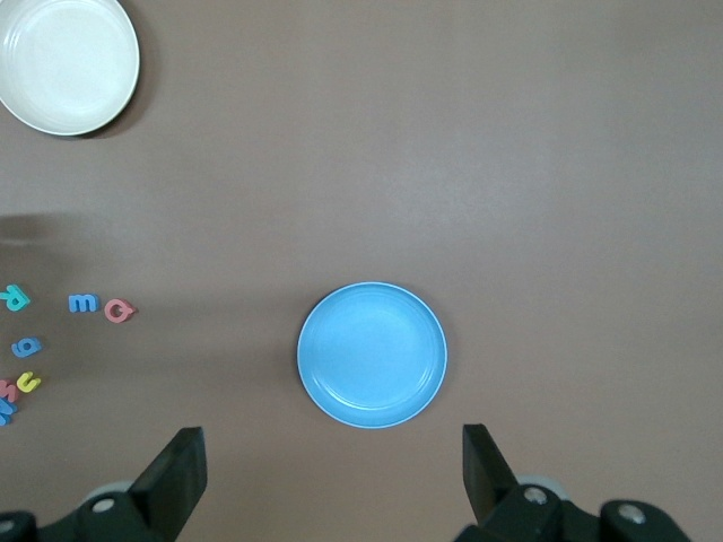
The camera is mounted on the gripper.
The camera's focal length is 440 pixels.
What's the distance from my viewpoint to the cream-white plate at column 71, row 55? approximately 56.9 cm
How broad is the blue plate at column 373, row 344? approximately 19.5 cm
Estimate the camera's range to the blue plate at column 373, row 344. approximately 59.1 cm
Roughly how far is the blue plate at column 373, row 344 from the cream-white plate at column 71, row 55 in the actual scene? approximately 55.1 cm
